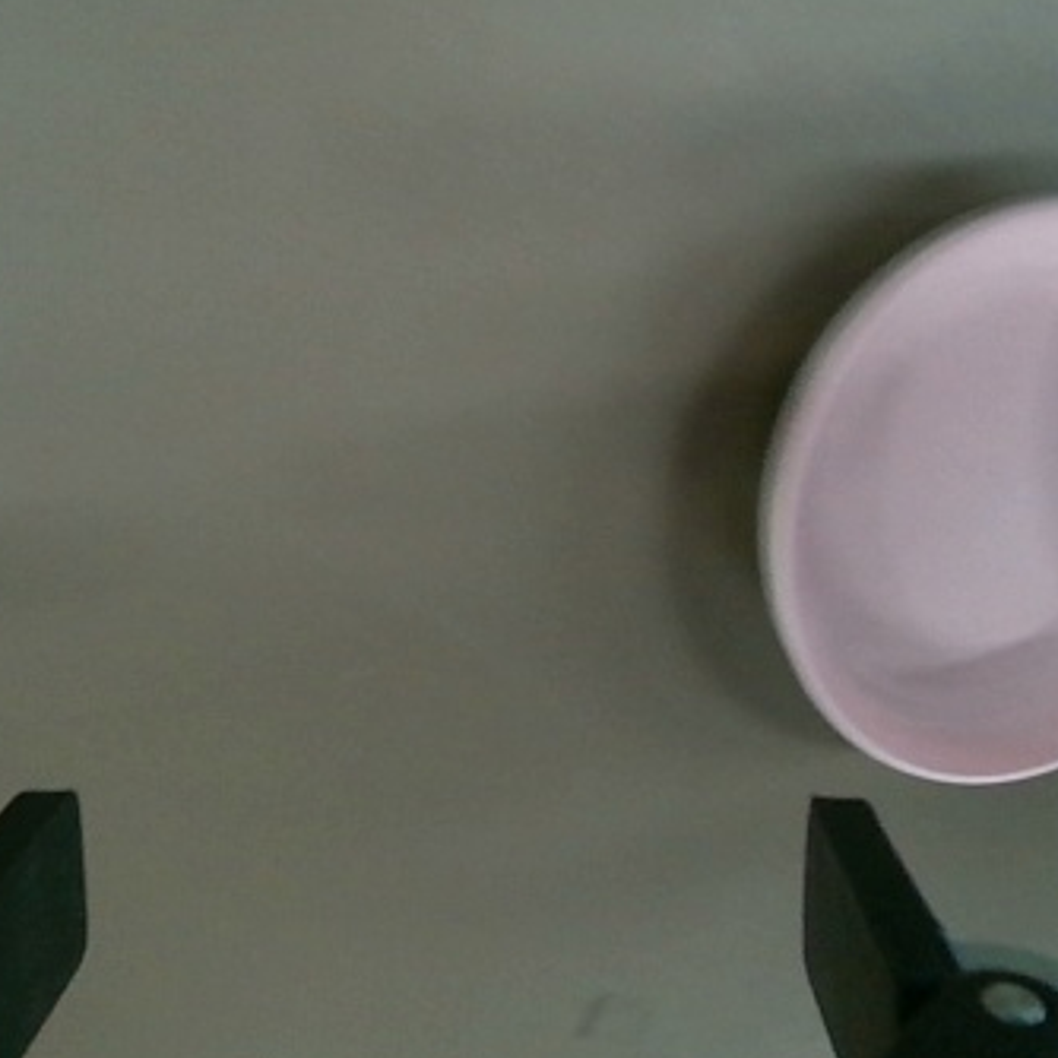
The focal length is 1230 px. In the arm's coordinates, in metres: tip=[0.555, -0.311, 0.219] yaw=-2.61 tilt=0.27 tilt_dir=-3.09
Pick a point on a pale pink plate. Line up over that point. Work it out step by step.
Pale pink plate: at (977, 473)
Where the gripper would land: (312, 473)
Offset right in the picture ≈ 0.216 m
Offset up in the picture ≈ -0.016 m
Picture right, in the arm's axes = (cos(yaw), sin(yaw)) = (cos(-2.61), sin(-2.61)) = (-0.862, -0.507)
Picture up, in the arm's axes = (-sin(yaw), cos(yaw)) = (0.507, -0.862)
Move = offset right × picture right + offset up × picture up = 0.216 × (-0.862, -0.507) + (-0.016) × (0.507, -0.862) = (-0.194, -0.096) m
Target = tip + move = (0.555, -0.311) + (-0.194, -0.096) = (0.361, -0.407) m
Length of the move = √((-0.194)² + (-0.096)²) = 0.216 m
Lined up before the move (within 0.02 m)? 0.216 ≥ 0.02, so no
